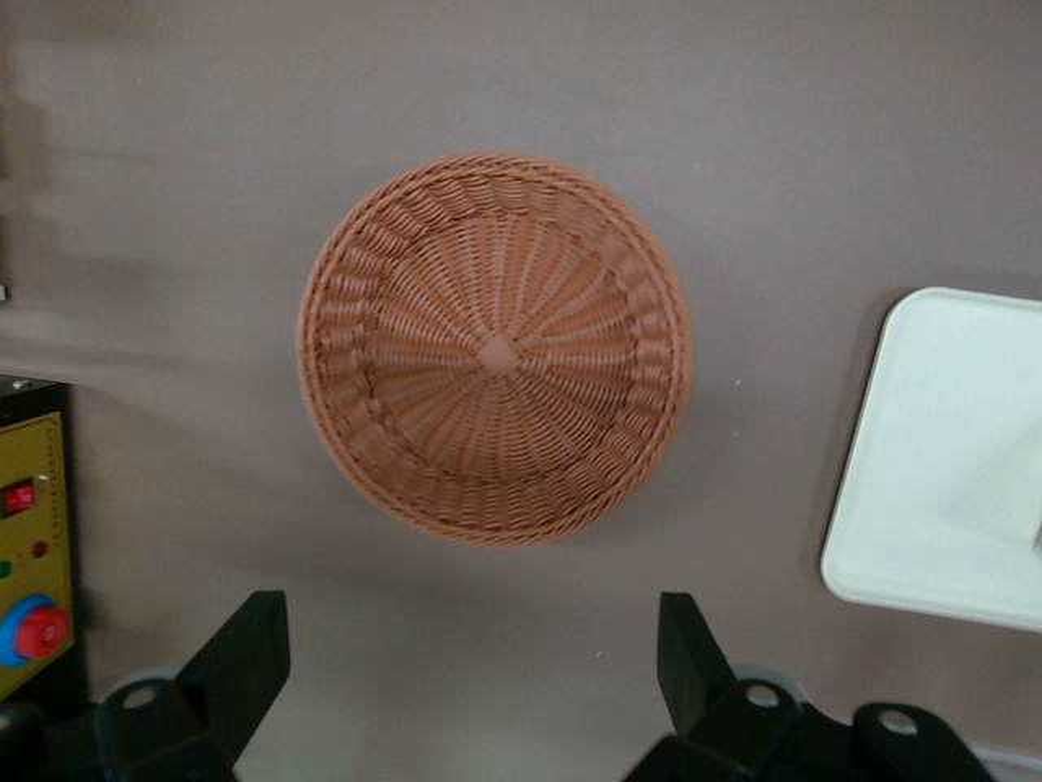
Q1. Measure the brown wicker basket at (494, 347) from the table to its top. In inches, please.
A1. 2.3 inches

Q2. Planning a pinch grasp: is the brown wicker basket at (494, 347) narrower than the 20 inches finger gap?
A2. yep

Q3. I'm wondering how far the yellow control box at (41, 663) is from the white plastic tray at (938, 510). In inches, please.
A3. 30.7 inches

